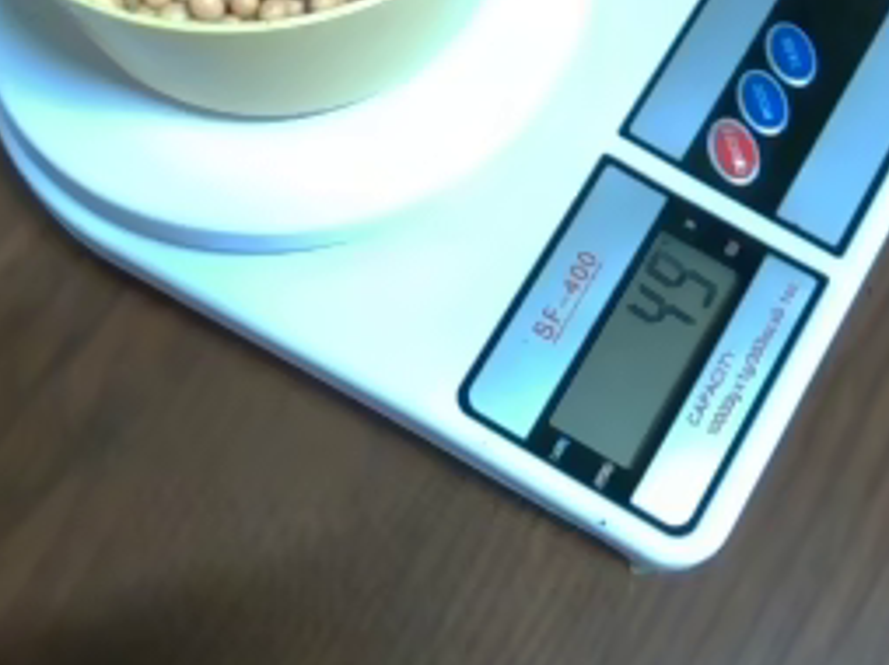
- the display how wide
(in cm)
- Close to 2.0 centimetres.
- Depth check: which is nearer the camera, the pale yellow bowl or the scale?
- It looks like the pale yellow bowl is nearer.
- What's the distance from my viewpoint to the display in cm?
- The depth is 24.3 centimetres.
